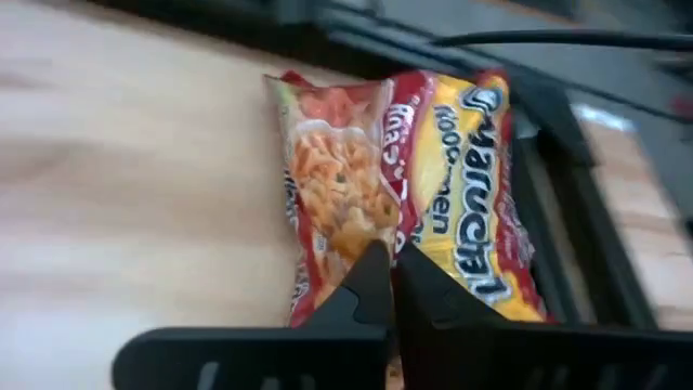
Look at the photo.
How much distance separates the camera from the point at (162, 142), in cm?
Its depth is about 12.6 cm.
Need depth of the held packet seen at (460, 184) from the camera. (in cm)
Roughly 11.1 cm from the viewpoint.
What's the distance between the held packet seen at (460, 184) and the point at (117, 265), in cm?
The distance is about 10.7 cm.
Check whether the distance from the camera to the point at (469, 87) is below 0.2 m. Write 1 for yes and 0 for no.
1
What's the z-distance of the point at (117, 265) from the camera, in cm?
Approximately 10.2 cm.
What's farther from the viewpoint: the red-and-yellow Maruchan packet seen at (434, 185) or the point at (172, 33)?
The point at (172, 33) is the more distant one.
